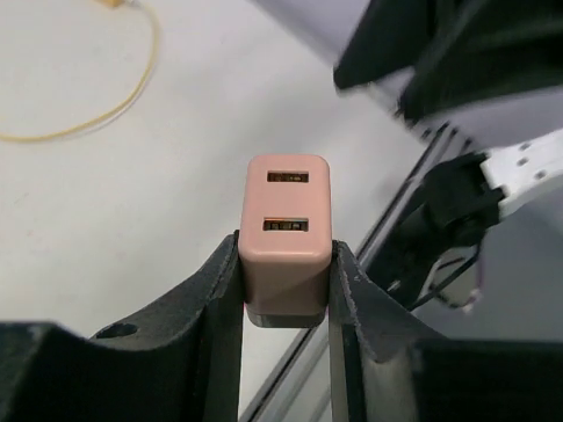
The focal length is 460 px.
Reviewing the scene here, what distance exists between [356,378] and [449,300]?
1.722 ft

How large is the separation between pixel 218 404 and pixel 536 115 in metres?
0.747

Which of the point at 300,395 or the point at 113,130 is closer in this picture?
the point at 300,395

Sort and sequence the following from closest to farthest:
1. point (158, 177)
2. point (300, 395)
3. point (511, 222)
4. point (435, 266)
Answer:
point (300, 395) < point (158, 177) < point (435, 266) < point (511, 222)

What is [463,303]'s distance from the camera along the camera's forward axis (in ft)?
1.833

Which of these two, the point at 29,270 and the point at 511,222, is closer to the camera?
the point at 29,270

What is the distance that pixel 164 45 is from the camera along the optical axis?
608 millimetres

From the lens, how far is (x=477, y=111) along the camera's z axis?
2.407 ft

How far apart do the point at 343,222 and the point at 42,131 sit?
347mm

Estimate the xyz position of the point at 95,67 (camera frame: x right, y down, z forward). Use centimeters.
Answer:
(-22.0, -17.0, 54.6)

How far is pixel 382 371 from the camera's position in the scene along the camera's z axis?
0.164ft

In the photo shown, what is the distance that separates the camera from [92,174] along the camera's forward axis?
1.550 feet

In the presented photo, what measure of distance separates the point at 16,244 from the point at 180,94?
0.859 feet

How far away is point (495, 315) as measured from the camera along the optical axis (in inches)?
22.51

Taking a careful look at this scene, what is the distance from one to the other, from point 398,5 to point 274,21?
569mm

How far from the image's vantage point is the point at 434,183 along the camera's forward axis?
1.564ft

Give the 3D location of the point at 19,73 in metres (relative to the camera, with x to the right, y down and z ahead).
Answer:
(-0.284, -0.149, 0.502)

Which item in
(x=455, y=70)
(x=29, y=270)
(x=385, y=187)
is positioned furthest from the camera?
(x=385, y=187)

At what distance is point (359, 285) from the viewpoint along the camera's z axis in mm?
102

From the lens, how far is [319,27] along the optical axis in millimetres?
791

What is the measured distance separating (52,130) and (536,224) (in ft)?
2.297

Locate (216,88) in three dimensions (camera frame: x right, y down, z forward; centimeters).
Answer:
(-8.5, -16.3, 60.3)

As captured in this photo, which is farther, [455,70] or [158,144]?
[158,144]
